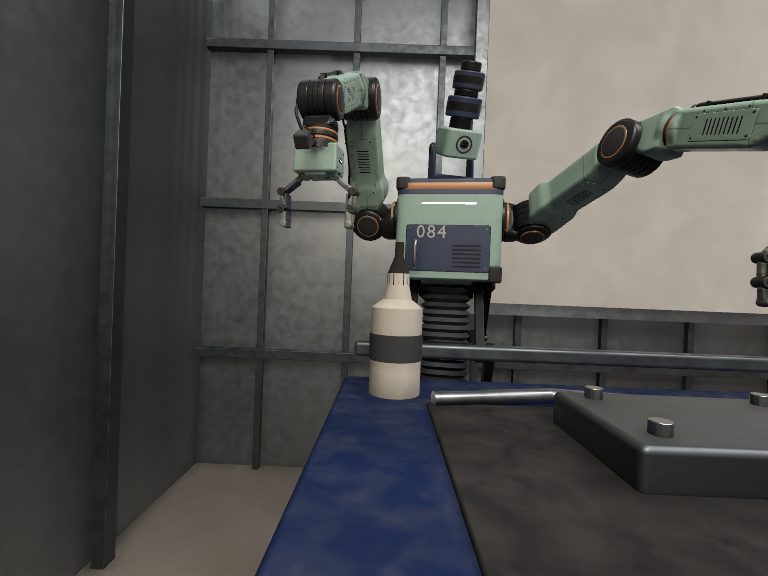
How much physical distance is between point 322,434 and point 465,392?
9.63 inches

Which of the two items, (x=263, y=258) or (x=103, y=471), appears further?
(x=263, y=258)

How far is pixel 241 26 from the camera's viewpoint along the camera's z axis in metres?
2.196

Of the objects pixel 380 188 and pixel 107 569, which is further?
pixel 107 569

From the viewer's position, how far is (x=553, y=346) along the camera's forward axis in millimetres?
2194

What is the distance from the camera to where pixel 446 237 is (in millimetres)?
1069

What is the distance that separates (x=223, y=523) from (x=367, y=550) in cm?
173.0

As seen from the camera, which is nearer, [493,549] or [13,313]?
[493,549]

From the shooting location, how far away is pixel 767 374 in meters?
2.122

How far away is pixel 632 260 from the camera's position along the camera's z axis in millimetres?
2054

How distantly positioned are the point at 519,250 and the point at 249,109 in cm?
163.8

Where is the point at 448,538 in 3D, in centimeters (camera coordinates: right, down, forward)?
(4.8, 18.8, 30.2)

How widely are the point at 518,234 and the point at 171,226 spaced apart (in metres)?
1.565

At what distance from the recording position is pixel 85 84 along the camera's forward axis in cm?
131.2

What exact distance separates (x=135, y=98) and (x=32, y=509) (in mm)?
1444

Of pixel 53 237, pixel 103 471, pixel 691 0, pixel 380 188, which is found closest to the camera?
pixel 380 188

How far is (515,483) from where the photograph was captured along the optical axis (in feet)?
1.245

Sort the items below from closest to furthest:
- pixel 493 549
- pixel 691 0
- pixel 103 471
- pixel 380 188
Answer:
pixel 493 549
pixel 380 188
pixel 103 471
pixel 691 0

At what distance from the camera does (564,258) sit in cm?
205.6

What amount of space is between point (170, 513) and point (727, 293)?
9.363ft

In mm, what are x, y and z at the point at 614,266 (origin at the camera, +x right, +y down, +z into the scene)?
(1179, -110, 2054)

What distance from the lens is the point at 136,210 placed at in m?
1.602

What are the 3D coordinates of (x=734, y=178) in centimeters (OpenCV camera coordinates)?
(178.7, -55.8, 204.7)
